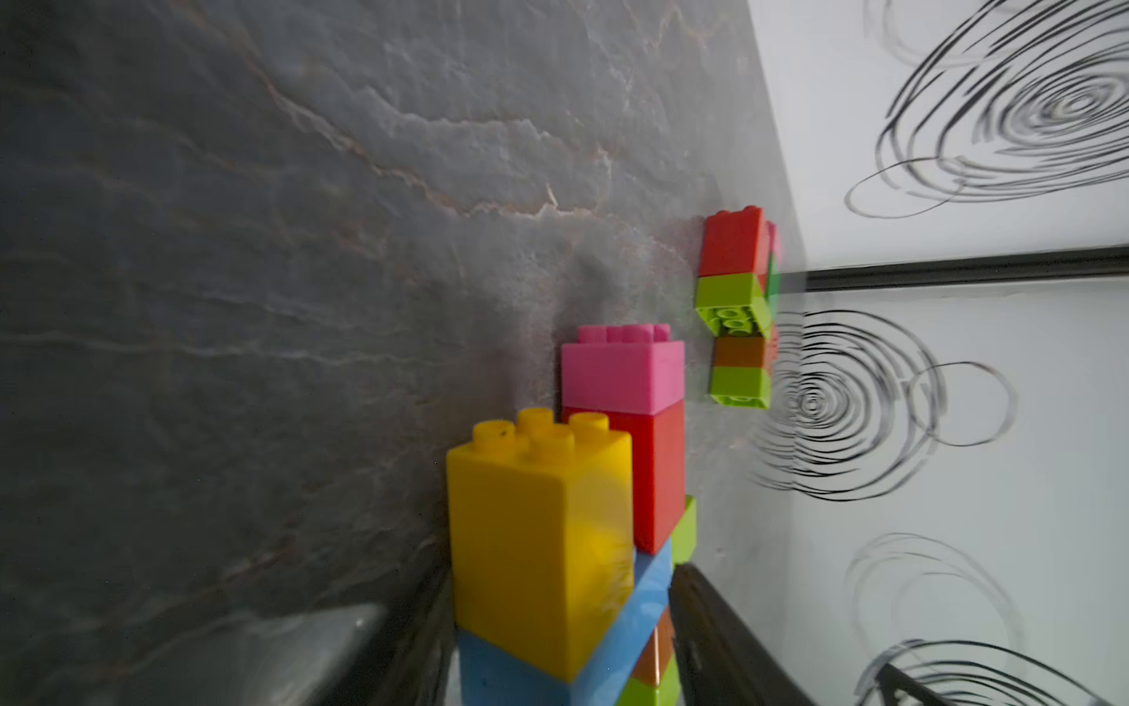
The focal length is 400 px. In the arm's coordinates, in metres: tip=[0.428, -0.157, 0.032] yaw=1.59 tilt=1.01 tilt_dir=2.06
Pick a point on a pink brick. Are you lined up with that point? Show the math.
Pink brick: at (625, 366)
Spot straight below the gripper: (561, 579)
Error right in the picture ≈ 0.029 m
Error up in the picture ≈ 0.045 m
Picture right, in the arm's axes = (cos(yaw), sin(yaw)) = (cos(1.59), sin(1.59)) = (-0.019, 1.000)
Picture up, in the arm's axes = (-sin(yaw), cos(yaw)) = (-1.000, -0.019)
Move = error right × picture right + error up × picture up = 0.029 × (-0.019, 1.000) + 0.045 × (-1.000, -0.019) = (-0.046, 0.028) m
New position = tip + move = (0.428, -0.157) + (-0.046, 0.028) = (0.382, -0.129) m
Length of the move = √((-0.046)² + 0.028²) = 0.054 m
Lined up (within 0.02 m)? 0.054 ≥ 0.02, so no
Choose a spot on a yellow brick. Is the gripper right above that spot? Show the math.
Yellow brick: at (538, 481)
Spot straight below the gripper: (561, 579)
Error right in the picture ≈ -0.017 m
Error up in the picture ≈ 0.029 m
Picture right, in the arm's axes = (cos(yaw), sin(yaw)) = (cos(1.59), sin(1.59)) = (-0.019, 1.000)
Picture up, in the arm's axes = (-sin(yaw), cos(yaw)) = (-1.000, -0.019)
Move = error right × picture right + error up × picture up = -0.017 × (-0.019, 1.000) + 0.029 × (-1.000, -0.019) = (-0.029, -0.018) m
New position = tip + move = (0.428, -0.157) + (-0.029, -0.018) = (0.399, -0.175) m
Length of the move = √((-0.029)² + (-0.018)²) = 0.034 m
Lined up (within 0.02 m)? 0.034 ≥ 0.02, so no
